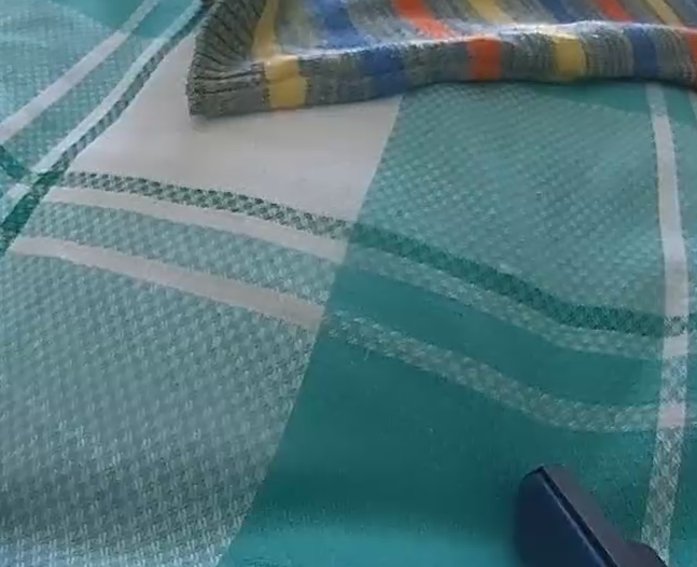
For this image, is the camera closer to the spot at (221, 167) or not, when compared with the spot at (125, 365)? no
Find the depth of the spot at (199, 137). roughly 15.6 cm
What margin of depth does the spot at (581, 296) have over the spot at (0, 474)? roughly 3.2 cm
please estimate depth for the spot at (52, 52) roughly 18.4 cm
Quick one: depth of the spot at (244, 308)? roughly 12.0 cm
